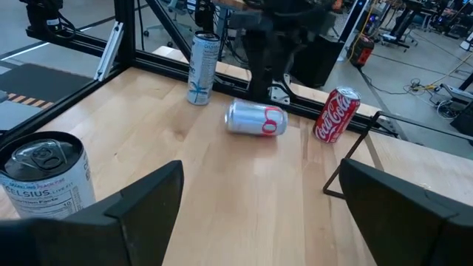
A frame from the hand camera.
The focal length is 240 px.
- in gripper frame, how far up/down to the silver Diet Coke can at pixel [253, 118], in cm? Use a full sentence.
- In the gripper frame, the vertical correction needed to align with the silver Diet Coke can at pixel [253, 118] is 8.7 cm down.
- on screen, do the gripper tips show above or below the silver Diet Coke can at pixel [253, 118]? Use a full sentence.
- In the image, the gripper tips are below the silver Diet Coke can at pixel [253, 118].
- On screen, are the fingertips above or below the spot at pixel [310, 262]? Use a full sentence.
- The fingertips appear above the spot at pixel [310, 262] in the frame.
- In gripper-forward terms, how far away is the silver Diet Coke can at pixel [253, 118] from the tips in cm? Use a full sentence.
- The forward distance from the fingertips along the gripper's axis to the silver Diet Coke can at pixel [253, 118] is 36.0 cm.
